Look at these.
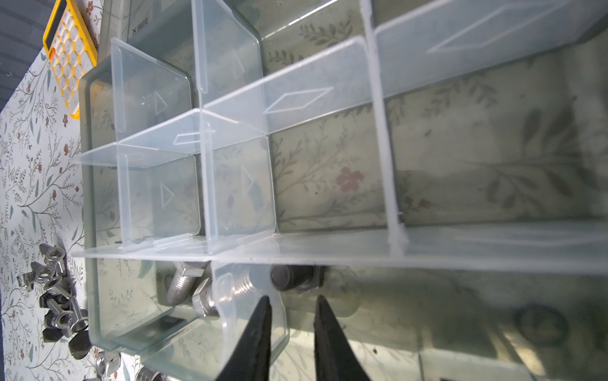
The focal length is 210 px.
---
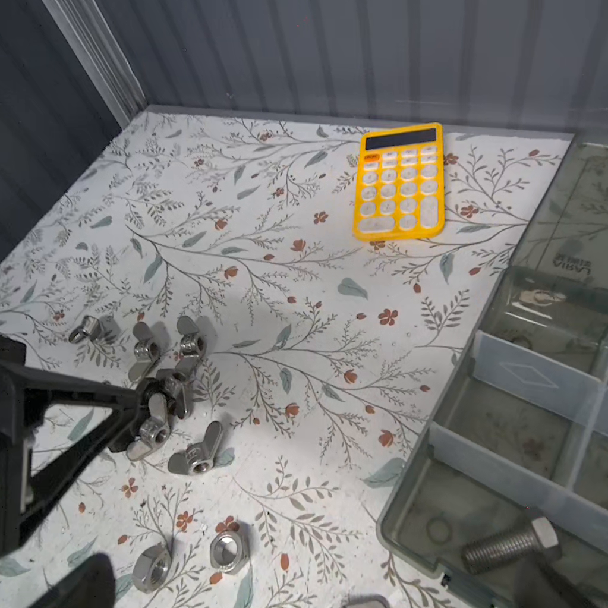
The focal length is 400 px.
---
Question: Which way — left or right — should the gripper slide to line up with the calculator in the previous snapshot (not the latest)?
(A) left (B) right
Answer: A

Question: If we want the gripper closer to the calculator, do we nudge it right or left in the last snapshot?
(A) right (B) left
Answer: A

